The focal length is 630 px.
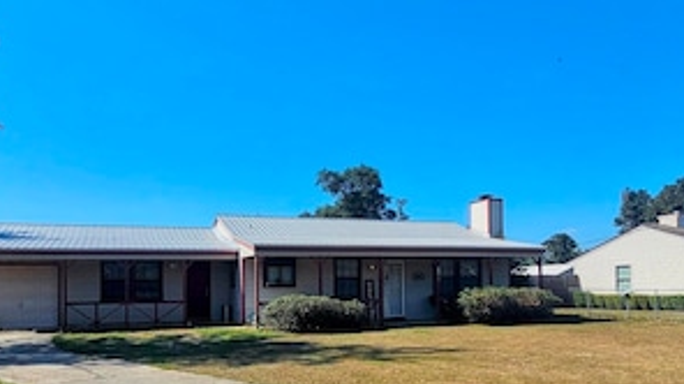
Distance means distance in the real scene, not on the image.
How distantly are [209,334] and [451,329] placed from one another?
6755 mm

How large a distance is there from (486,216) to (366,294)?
7.27 m

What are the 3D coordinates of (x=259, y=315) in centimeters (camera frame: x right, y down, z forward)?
(-244, 368, 1816)

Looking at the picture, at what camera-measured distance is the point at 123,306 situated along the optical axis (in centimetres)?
1917

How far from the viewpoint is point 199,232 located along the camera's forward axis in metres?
22.6

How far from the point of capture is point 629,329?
56.1 ft

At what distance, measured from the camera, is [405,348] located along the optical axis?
1302cm

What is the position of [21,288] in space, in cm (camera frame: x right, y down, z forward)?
(-967, 293, 1840)

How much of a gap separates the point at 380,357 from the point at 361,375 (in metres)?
2.47

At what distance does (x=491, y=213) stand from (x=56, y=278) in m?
16.0

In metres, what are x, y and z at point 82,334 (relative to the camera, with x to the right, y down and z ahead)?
(-7.13, 3.92, 16.63)

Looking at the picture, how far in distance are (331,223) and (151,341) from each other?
11701 millimetres

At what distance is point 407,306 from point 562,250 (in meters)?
59.7

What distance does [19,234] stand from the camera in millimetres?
19794

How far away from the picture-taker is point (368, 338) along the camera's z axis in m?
15.2

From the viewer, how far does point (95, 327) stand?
18325 mm

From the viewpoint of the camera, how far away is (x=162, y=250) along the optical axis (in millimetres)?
19100

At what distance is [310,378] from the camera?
8.73 metres
